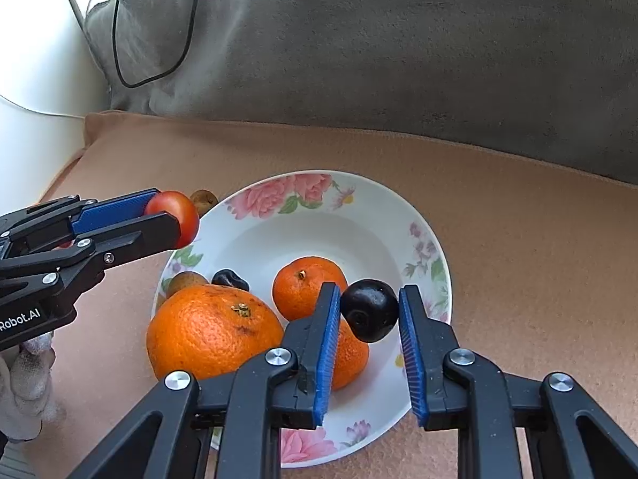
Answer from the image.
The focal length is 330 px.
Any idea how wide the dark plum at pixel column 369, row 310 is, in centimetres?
2.0 centimetres
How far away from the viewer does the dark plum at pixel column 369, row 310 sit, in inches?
4.4 inches
